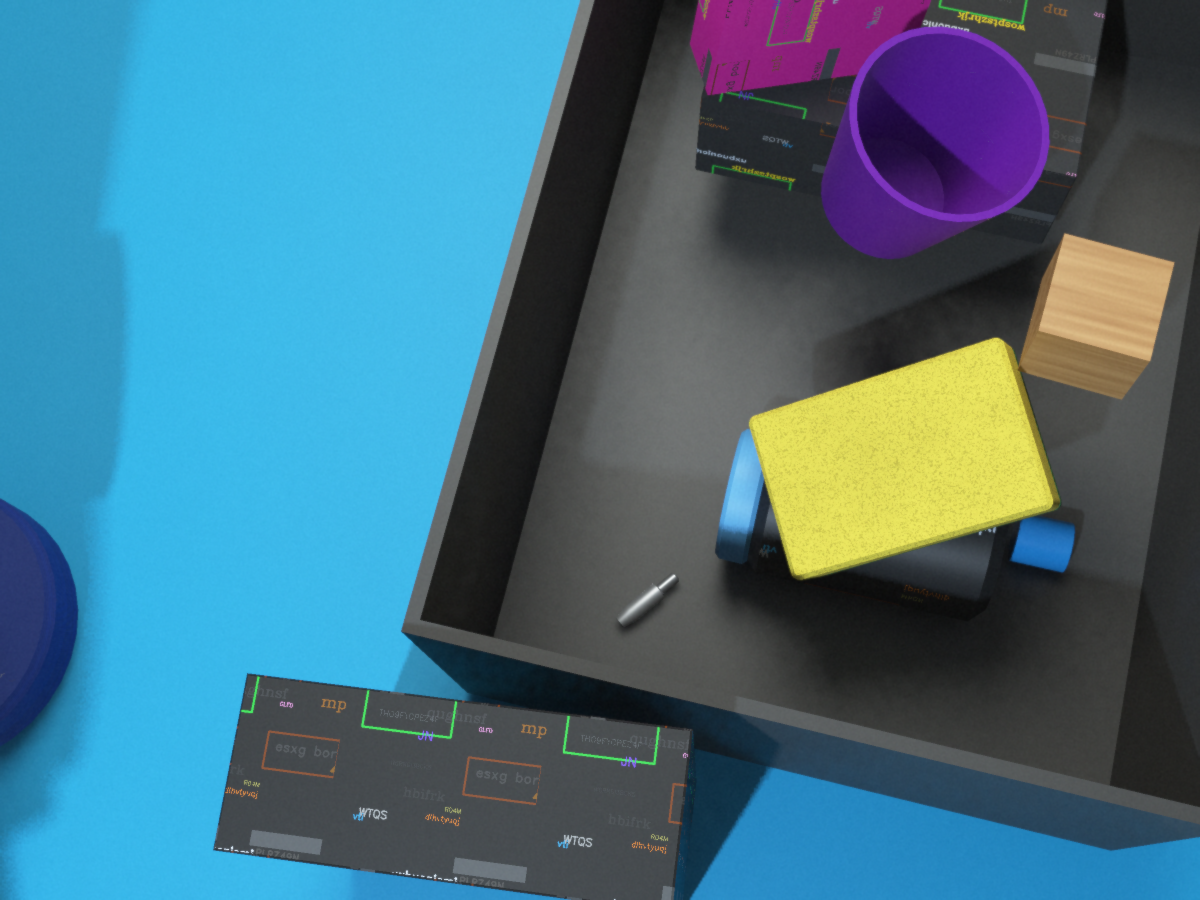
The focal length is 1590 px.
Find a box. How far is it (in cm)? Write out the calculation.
Location: (459, 791)
Opposite edges: (447, 882), (469, 701)
Apparent span = sqrt((469 - 447)**2 + (882 - 701)**2) = 182 px
Real span ~ 5.8 cm
Depth = focal length * real span / apparent span = 1590 * 5.8 / 182 = 50.7 cm
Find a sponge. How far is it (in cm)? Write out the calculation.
Location: (904, 460)
Opposite edges: (770, 497), (1036, 420)
Apparent span = sqrt((1036 - 770)**2 + (497 - 420)**2) = 277 px
Real span ~ 11.2 cm
Depth = focal length * real span / apparent span = 1590 * 11.2 / 277 = 64.3 cm
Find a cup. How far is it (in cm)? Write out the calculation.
Location: (932, 142)
Opposite edges: (821, 184), (1034, 84)
Apparent span = sqrt((1034 - 821)**2 + (184 - 84)**2) = 235 px
Real span ~ 9.3 cm
Depth = focal length * real span / apparent span = 1590 * 9.3 / 235 = 62.9 cm
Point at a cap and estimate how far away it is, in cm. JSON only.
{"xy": [1042, 542], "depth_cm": 72.3}
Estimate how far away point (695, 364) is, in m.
0.782
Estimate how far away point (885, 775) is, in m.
0.643
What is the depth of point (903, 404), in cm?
64.4
